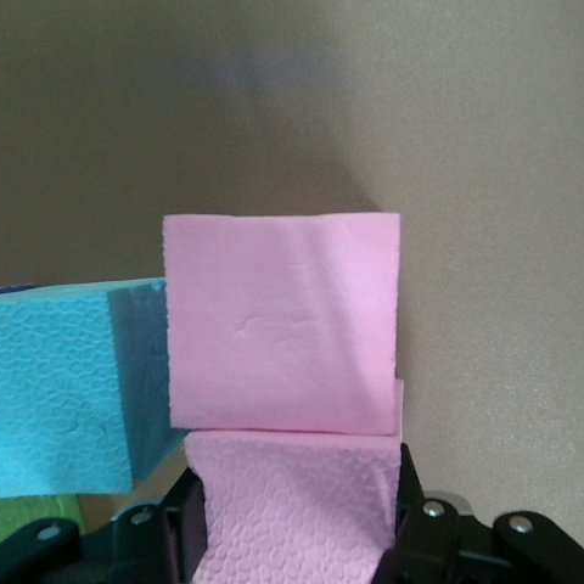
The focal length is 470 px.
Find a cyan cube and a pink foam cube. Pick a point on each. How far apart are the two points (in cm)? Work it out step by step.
Cyan cube: pixel (34, 389), depth ≈ 13.1 cm
Pink foam cube: pixel (297, 504), depth ≈ 12.4 cm
Difference across the image ≈ 8.0 cm
Depth difference = 13.1 − 12.4 = 0.7 cm
Straight-line distance = √(difference across the image² + depth difference²) = √(8.0² + 0.7²) = 8.0 cm
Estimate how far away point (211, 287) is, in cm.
12.1
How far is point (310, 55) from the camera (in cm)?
17.4
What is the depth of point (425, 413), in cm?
18.5
